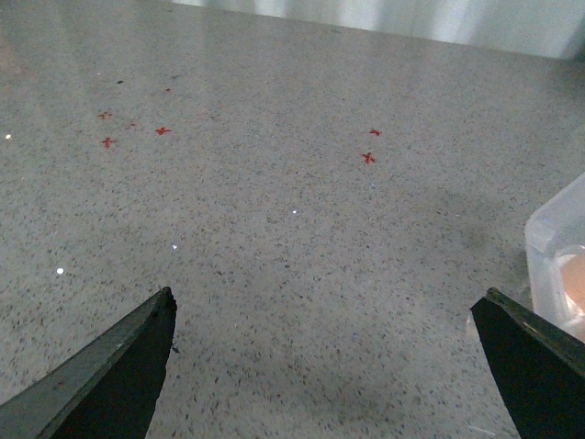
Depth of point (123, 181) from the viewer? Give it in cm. 32.1cm.
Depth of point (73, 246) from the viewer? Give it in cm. 26.8cm.
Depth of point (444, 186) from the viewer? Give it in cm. 33.3cm.
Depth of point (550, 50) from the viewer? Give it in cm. 55.8cm.
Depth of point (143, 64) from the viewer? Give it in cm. 48.3cm.
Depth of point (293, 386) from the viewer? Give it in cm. 20.6cm.
